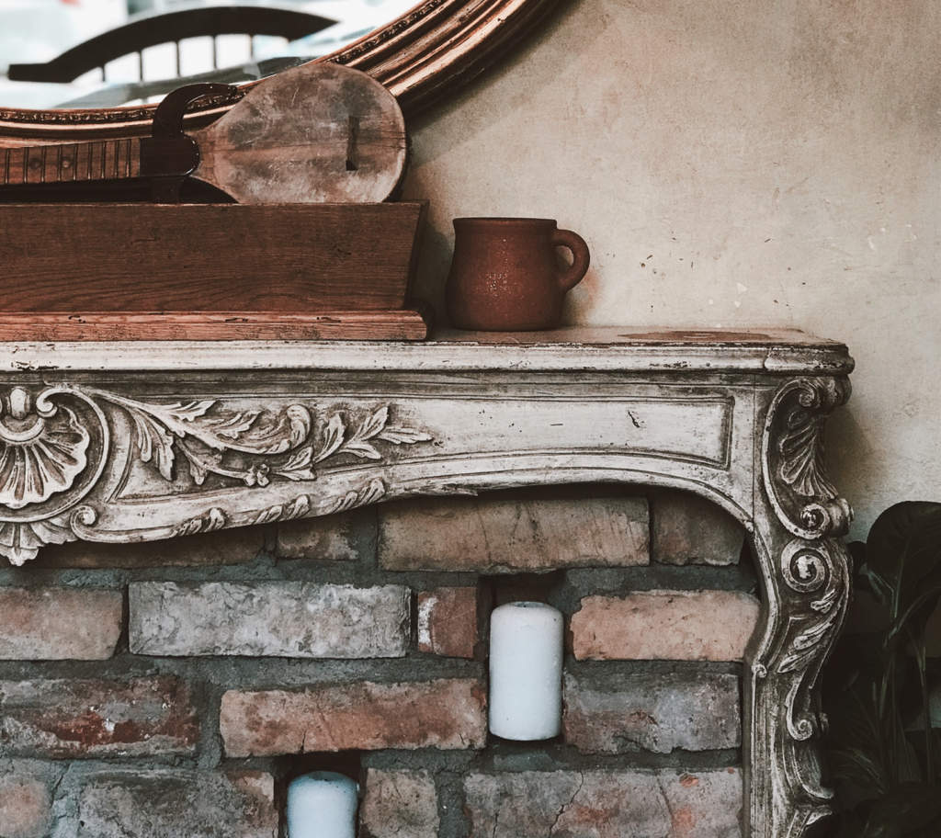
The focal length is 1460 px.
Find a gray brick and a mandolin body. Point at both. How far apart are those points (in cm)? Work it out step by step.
Gray brick: at (269, 620), depth ≈ 122.6 cm
Mandolin body: at (307, 141), depth ≈ 118.3 cm
Gap across the image ≈ 39.5 cm
Depth gap = 122.6 - 118.3 = 4.3 cm
Straight-line distance = sqrt(gap across the image^2 + depth gap^2) = sqrt(39.5^2 + 4.3^2) = 39.7 cm
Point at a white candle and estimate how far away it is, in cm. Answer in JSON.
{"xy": [525, 672], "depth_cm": 122.1}
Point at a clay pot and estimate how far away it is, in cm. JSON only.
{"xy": [510, 273], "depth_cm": 122.4}
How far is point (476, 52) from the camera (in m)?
1.287
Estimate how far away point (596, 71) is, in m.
1.318
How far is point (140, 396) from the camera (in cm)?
116.4
